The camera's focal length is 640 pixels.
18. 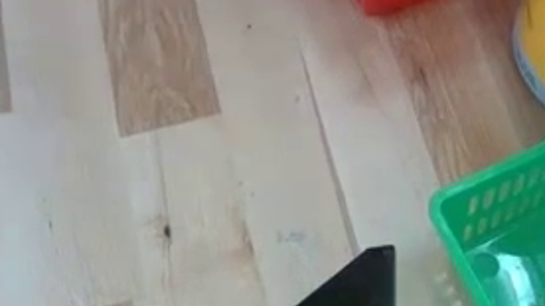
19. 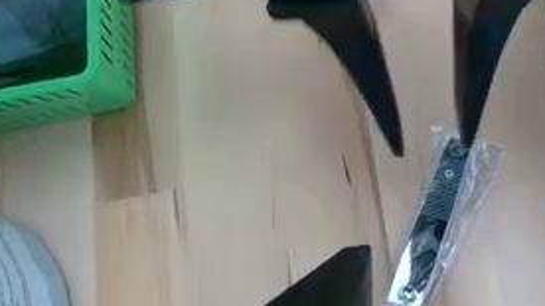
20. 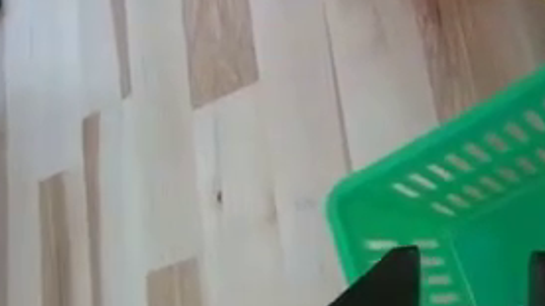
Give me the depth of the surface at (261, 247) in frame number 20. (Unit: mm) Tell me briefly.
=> 301 millimeters, roughly.
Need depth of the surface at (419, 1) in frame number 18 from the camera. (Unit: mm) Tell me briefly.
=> The surface at (419, 1) in frame number 18 sits about 317 millimeters away.
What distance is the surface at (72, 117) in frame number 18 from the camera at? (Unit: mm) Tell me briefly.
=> Approximately 318 millimeters.
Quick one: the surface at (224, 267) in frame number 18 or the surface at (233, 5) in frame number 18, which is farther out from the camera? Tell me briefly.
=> The surface at (233, 5) in frame number 18 sits farther back.
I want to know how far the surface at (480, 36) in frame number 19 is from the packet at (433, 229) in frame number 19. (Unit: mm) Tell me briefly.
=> Approximately 89 millimeters.
